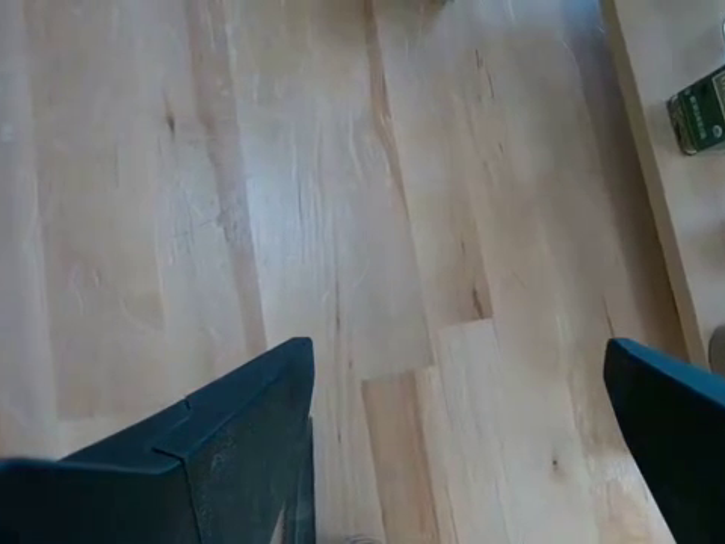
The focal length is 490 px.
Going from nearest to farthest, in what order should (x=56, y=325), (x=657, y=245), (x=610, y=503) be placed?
(x=56, y=325)
(x=610, y=503)
(x=657, y=245)

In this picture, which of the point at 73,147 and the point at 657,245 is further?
the point at 657,245

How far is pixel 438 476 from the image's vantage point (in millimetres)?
256

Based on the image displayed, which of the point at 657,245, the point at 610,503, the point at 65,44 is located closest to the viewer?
the point at 65,44

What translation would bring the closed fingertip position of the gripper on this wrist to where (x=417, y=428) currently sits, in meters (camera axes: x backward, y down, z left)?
(-0.151, 0.064, -0.008)

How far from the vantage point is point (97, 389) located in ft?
0.72

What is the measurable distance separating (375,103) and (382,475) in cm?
20.6

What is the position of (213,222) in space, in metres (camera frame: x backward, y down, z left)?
(-0.248, -0.024, 0.072)

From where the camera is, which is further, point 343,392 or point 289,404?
point 343,392

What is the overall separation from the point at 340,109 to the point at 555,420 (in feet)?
0.73

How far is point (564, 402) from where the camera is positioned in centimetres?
28.8

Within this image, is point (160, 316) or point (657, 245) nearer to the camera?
point (160, 316)

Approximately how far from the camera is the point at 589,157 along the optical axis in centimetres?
33.0

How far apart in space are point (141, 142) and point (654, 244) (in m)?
0.33

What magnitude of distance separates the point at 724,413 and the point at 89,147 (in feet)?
0.85

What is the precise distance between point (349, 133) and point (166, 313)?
135 mm

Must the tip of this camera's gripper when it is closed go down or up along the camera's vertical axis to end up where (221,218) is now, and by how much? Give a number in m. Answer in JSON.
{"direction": "up", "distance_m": 0.045}

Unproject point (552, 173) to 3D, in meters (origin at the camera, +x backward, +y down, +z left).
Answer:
(-0.317, -0.067, -0.128)

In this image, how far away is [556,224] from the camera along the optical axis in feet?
1.02

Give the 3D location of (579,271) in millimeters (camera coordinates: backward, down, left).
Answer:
(-309, -1, -143)

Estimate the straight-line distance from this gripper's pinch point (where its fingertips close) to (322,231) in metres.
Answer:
0.17

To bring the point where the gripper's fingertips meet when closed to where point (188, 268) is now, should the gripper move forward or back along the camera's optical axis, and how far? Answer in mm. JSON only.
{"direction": "forward", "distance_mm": 133}

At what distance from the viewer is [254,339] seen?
243 mm

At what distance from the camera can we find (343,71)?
28.4cm

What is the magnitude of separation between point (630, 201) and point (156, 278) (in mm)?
309

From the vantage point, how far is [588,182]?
32.6 cm

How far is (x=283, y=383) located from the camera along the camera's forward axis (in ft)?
0.29
